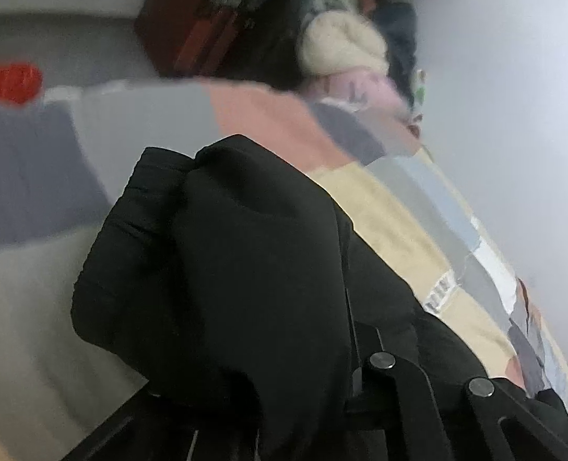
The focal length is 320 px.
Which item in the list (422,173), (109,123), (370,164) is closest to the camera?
(109,123)

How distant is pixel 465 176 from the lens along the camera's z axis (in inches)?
59.83

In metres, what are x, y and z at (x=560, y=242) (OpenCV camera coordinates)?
(1.483, 0.091, 1.267)

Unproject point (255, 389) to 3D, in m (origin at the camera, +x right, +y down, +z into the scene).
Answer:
(-0.007, 0.036, 0.066)

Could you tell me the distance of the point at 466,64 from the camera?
4.362 feet

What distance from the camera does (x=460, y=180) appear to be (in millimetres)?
1544

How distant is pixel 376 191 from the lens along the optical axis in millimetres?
460

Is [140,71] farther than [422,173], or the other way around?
[140,71]

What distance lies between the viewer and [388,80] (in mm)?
1331

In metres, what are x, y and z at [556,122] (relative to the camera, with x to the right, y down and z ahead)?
(1.375, -0.538, 1.129)

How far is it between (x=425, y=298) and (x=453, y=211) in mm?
373

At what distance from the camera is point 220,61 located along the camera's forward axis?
4.333ft

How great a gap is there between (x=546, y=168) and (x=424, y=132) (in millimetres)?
723

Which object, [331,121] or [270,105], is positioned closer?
[270,105]

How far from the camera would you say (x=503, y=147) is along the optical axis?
1.352m

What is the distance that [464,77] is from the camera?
1360mm

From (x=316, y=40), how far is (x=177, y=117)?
120.7 centimetres

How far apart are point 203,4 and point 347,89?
0.732 metres

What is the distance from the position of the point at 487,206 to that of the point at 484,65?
2.527ft

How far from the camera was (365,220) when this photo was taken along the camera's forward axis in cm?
39.4

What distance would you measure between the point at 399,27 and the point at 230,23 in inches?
31.93

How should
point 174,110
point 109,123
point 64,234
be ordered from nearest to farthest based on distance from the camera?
point 64,234 → point 109,123 → point 174,110
